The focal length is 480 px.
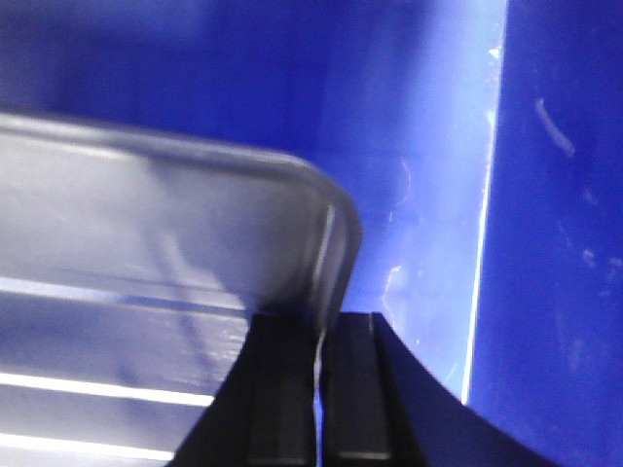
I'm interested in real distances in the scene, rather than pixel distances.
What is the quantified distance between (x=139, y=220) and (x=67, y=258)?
24 millimetres

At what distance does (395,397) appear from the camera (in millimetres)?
80

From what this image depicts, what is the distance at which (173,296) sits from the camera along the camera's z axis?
123 mm

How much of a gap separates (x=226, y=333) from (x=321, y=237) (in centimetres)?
3.9

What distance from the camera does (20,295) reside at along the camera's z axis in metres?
0.127

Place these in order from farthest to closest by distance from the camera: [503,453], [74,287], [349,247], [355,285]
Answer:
1. [355,285]
2. [74,287]
3. [349,247]
4. [503,453]

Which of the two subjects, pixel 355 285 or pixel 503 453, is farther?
pixel 355 285

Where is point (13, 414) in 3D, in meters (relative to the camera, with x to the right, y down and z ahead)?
(-0.089, 0.059, 0.144)

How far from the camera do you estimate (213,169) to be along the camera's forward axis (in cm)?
10.6

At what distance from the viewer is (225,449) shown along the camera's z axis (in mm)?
70

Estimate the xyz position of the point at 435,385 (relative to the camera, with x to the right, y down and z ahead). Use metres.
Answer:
(0.022, 0.029, 0.084)

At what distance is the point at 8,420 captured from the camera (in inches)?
5.73

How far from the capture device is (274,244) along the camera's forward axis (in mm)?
110

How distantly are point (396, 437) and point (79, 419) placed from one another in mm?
111

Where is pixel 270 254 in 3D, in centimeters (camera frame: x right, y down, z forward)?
(-0.9, 0.9, 11.1)

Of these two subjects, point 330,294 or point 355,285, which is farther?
point 355,285

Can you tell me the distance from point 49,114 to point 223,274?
0.084m

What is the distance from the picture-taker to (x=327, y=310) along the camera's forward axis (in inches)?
4.11

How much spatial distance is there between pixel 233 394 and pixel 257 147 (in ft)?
0.379

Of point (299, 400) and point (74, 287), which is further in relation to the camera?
point (74, 287)

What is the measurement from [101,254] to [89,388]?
0.150 ft

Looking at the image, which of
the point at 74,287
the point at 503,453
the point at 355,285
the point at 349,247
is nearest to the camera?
the point at 503,453

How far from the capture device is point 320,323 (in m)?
0.105
